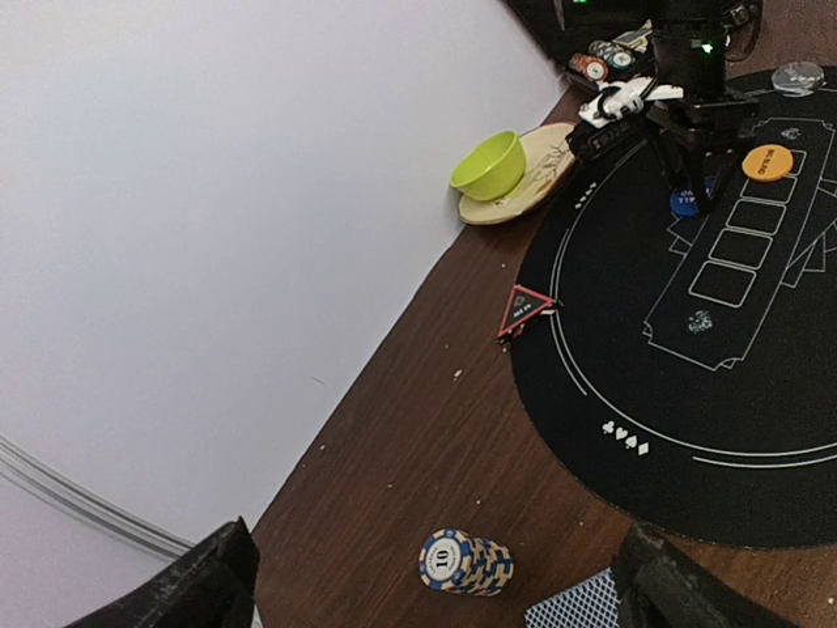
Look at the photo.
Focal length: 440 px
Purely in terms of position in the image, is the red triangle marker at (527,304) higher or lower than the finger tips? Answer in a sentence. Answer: In the image, the red triangle marker at (527,304) appears higher than the finger tips.
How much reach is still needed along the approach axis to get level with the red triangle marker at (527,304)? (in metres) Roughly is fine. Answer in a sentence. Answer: The gripper's remaining advance to be level with the red triangle marker at (527,304) is 0.31 metres.
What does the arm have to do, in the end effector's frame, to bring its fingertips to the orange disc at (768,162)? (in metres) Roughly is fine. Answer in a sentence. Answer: In the gripper's own frame, the offset from the fingertips to the orange disc at (768,162) is 0.29 metres to the right, 0.10 metres up and 0.26 metres forward.
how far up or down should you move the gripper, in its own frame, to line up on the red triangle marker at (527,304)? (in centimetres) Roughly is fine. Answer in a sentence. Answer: The up/down move of the end effector in its own frame that lines it up with the red triangle marker at (527,304) is 6 centimetres down.
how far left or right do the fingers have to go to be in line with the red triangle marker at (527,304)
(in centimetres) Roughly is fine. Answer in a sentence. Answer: The off-center distance of the red triangle marker at (527,304) from the gripper centerline is 9 centimetres to the right.
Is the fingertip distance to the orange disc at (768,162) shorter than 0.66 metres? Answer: Yes.
